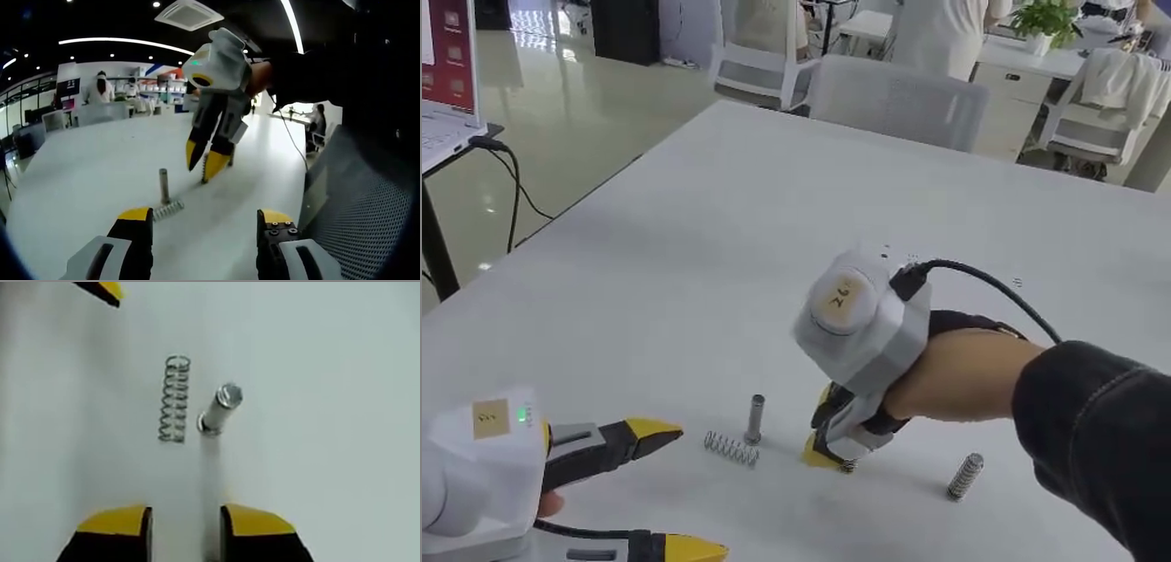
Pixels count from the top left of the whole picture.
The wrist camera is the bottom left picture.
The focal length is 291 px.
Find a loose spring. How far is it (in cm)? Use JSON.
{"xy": [175, 399], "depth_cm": 18.0}
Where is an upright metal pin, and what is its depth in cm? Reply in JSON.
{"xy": [219, 408], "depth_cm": 12.7}
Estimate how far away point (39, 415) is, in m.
0.17
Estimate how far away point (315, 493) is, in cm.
16.1
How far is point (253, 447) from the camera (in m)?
0.17
